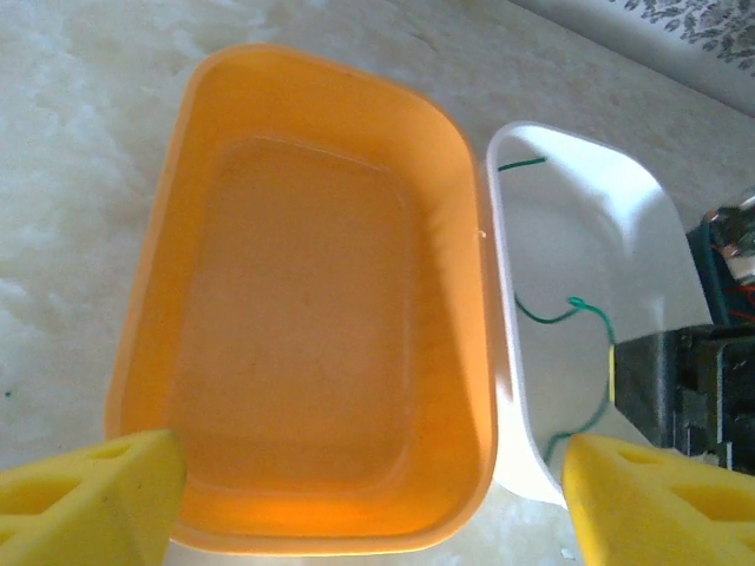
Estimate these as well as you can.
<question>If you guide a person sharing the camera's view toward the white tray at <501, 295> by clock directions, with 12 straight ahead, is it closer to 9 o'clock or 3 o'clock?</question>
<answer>3 o'clock.</answer>
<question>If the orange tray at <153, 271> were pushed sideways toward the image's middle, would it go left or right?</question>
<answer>Right.</answer>
